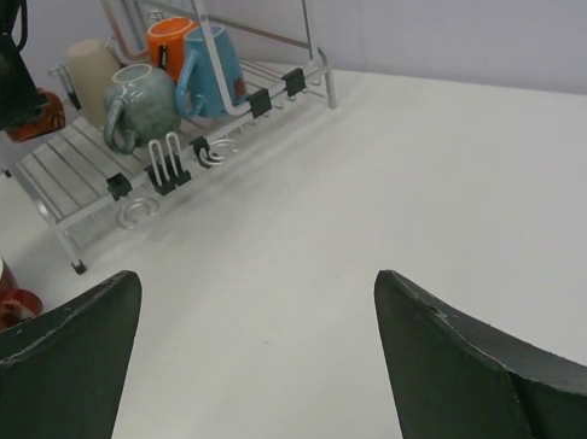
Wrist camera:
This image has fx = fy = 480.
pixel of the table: x=463, y=188
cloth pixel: Not found
